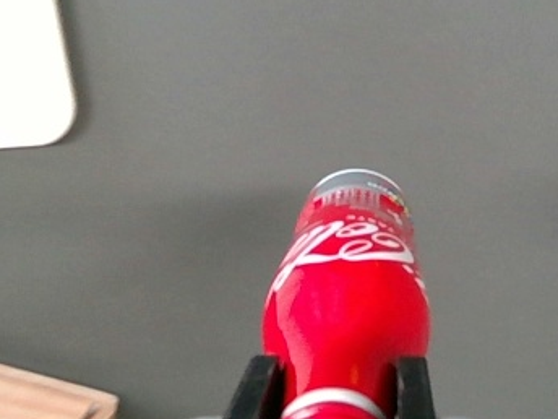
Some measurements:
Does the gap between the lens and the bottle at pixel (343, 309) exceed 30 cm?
No.

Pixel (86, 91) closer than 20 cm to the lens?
No.

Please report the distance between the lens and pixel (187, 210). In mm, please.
Approx. 484 mm.

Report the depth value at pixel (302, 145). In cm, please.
Approx. 45.8 cm.

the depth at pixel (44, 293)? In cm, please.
Approx. 51.9 cm.

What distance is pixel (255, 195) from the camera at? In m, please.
Approx. 0.474 m.

